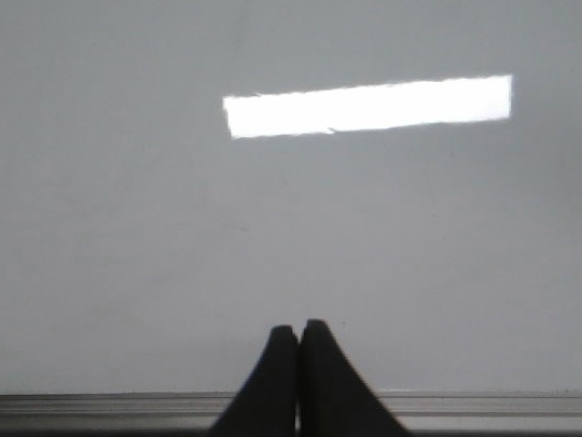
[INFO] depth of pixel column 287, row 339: 4.1 inches
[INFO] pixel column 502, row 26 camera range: 12.5 inches
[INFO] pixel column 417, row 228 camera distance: 11.4 inches
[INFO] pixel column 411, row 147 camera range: 11.9 inches
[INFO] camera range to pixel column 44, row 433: 11.1 inches
